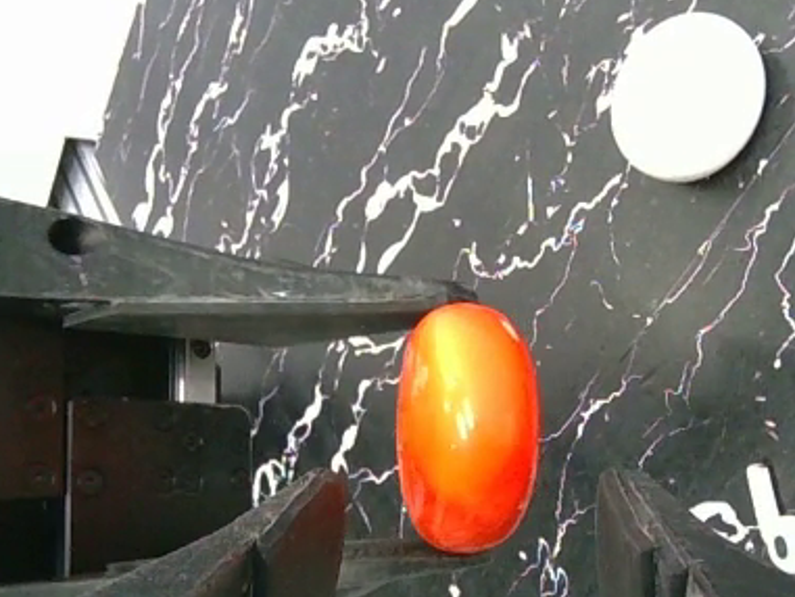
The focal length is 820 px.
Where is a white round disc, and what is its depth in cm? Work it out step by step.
Pixel: (689, 90)
Edges: (688, 15), (688, 180)
Apparent size = 180 - 15 = 165 px
Actual size ≈ 4.9 cm
Distance from the camera = focal length * actual size / apparent size = 820 * 4.9 / 165 = 24.4 cm
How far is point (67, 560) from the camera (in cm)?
17.5
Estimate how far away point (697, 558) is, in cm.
9.7
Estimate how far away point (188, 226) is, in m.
0.520
